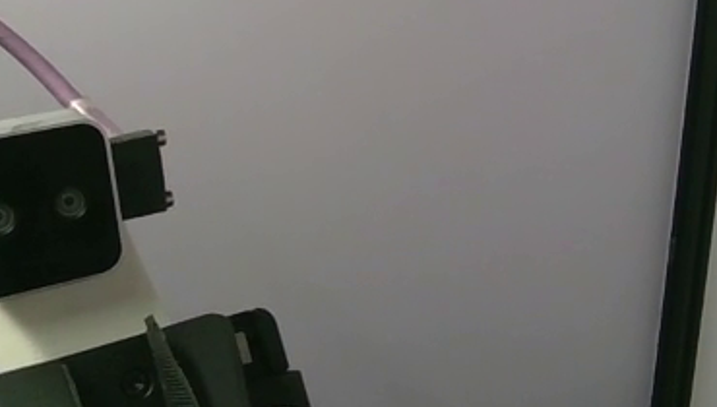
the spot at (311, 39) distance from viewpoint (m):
0.736
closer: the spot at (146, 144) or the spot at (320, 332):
spot at (146, 144)
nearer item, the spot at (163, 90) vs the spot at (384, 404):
spot at (163, 90)
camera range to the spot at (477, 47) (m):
0.797
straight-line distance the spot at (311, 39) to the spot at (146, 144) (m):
0.531
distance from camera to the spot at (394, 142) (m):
0.794
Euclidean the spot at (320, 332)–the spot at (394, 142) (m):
0.196
